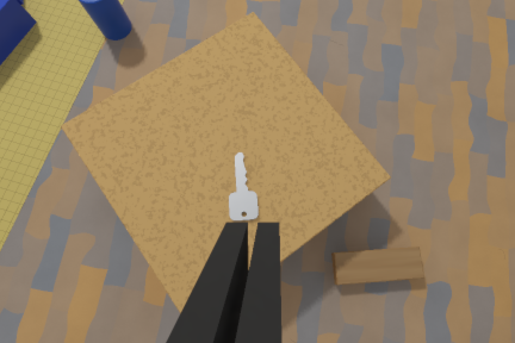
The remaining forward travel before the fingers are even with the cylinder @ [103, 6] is 7 inches.
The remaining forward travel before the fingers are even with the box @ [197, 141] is 5 inches.
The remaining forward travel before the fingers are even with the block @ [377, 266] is 5 inches.
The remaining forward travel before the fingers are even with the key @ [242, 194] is 4 inches.
